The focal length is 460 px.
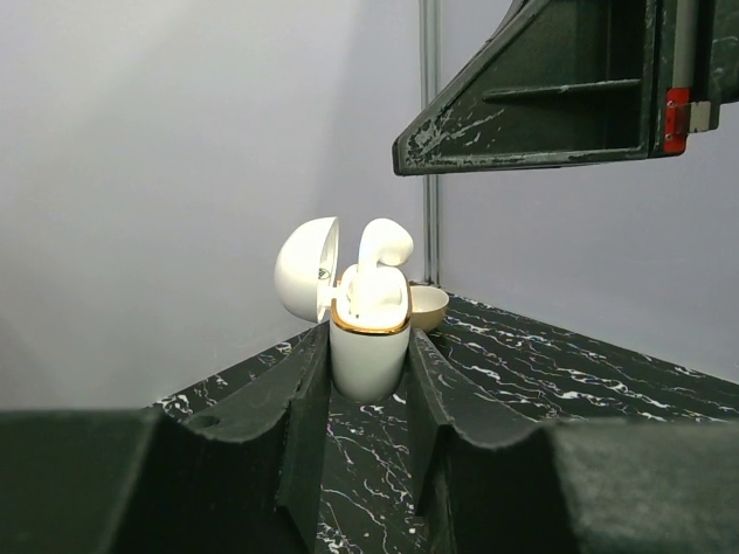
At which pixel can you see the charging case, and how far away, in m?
(368,360), 0.119 m

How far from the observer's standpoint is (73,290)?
598 mm

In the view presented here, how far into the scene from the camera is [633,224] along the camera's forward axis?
753 millimetres

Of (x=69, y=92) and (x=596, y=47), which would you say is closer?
(x=596, y=47)

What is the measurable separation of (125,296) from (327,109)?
454 millimetres

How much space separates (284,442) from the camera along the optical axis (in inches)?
2.60

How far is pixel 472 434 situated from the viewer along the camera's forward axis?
0.217ft

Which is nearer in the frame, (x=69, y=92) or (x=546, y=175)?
(x=69, y=92)

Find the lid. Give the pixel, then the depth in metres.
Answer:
[306,271], 0.119 metres

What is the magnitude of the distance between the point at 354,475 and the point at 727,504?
22.59 inches

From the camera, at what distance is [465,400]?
0.285ft

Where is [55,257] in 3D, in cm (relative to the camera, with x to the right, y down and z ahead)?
(-39.8, -2.4, 57.4)

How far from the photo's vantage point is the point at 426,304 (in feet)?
2.846

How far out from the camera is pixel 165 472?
0.117 ft

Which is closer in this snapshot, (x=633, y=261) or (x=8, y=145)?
(x=8, y=145)

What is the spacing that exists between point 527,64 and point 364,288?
3.66 inches

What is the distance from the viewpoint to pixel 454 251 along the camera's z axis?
1.056 m

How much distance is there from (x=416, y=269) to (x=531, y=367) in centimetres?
43.4

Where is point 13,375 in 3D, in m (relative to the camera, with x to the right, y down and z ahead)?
(-0.453, 0.126, 0.575)
